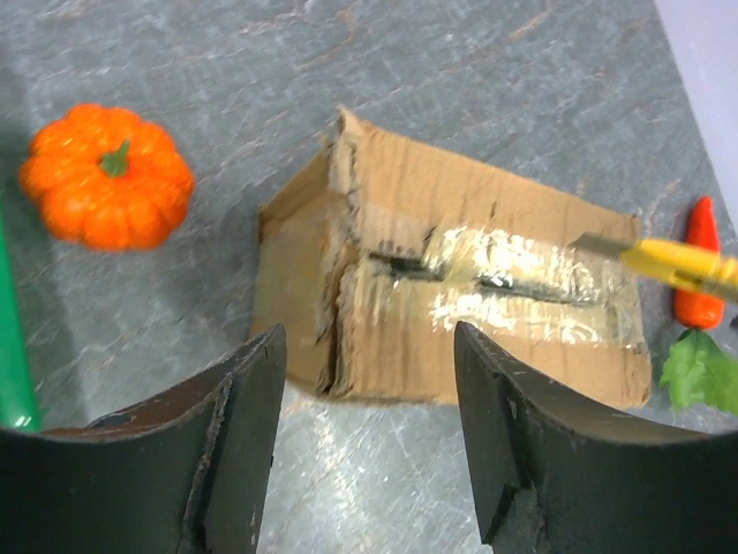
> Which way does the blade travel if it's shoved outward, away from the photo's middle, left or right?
right
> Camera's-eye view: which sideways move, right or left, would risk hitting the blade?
right
